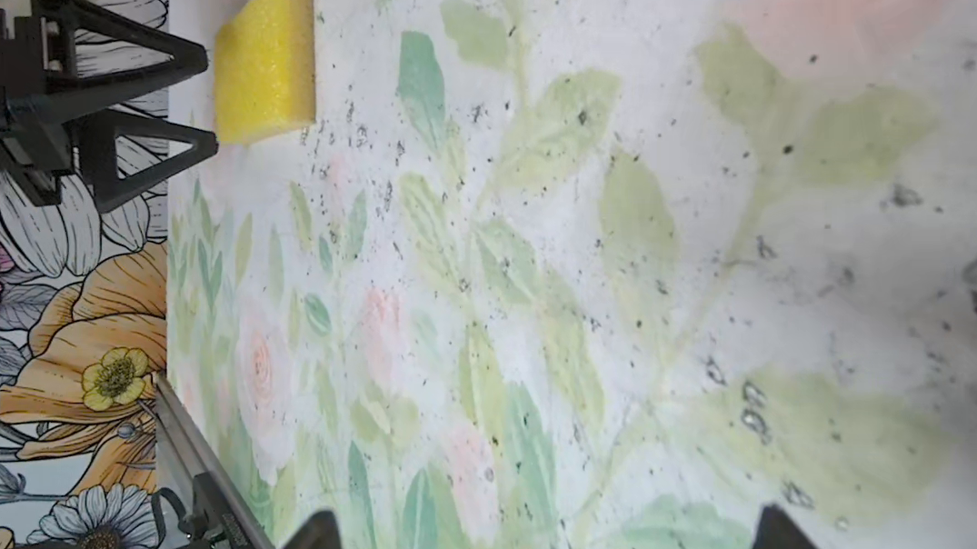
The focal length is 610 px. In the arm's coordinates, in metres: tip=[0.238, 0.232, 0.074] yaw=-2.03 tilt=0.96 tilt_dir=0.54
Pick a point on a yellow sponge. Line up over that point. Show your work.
Yellow sponge: at (263, 58)
Where the gripper would land: (758, 436)
Error right in the picture ≈ -0.272 m
Error up in the picture ≈ 0.117 m
Picture right, in the arm's axes = (cos(yaw), sin(yaw)) = (cos(-2.03), sin(-2.03)) = (-0.443, -0.896)
Picture up, in the arm's axes = (-sin(yaw), cos(yaw)) = (0.896, -0.443)
Move = error right · picture right + error up · picture up = -0.272 · (-0.443, -0.896) + 0.117 · (0.896, -0.443) = (0.225, 0.192) m
Target = tip + move = (0.238, 0.232) + (0.225, 0.192) = (0.463, 0.424) m
Distance to move = √(0.225² + 0.192²) = 0.296 m
Already lined up (within 0.02 m)? 0.296 ≥ 0.02, so no
